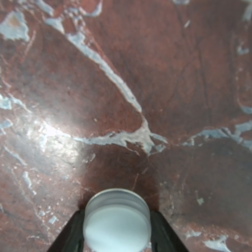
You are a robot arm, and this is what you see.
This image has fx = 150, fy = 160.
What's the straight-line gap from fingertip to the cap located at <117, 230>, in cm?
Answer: 1.2 centimeters.
